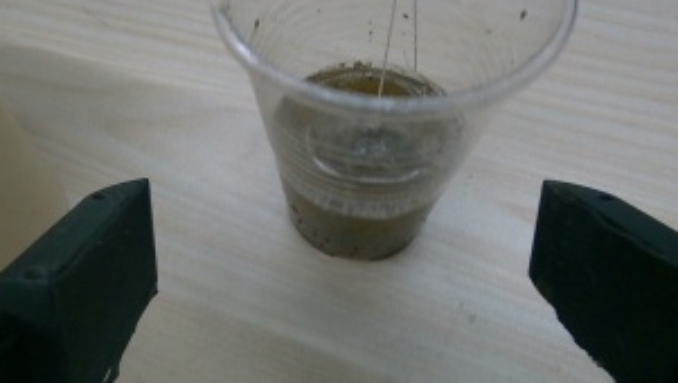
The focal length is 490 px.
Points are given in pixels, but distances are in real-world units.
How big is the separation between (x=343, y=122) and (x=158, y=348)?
0.098m

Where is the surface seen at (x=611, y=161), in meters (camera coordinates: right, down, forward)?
(0.101, -0.012, 0.190)

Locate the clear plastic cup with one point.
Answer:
(393, 88)

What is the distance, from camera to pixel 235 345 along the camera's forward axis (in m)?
0.151

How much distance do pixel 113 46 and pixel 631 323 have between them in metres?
0.216

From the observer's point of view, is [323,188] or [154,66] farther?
[154,66]

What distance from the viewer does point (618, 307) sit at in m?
0.081

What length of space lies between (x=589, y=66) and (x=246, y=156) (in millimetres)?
149

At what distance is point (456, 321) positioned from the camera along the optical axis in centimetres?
15.8

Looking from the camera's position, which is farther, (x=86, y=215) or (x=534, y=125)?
(x=534, y=125)

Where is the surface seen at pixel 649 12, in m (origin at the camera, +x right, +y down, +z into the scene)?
(0.141, -0.082, 0.231)

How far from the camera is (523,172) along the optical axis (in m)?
0.186

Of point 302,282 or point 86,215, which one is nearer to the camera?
point 86,215

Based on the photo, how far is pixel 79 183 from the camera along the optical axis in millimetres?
177

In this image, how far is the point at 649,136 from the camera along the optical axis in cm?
19.6

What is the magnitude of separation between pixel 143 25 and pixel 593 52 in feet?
0.661

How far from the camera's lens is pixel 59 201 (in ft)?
0.564

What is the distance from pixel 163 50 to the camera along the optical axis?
211mm
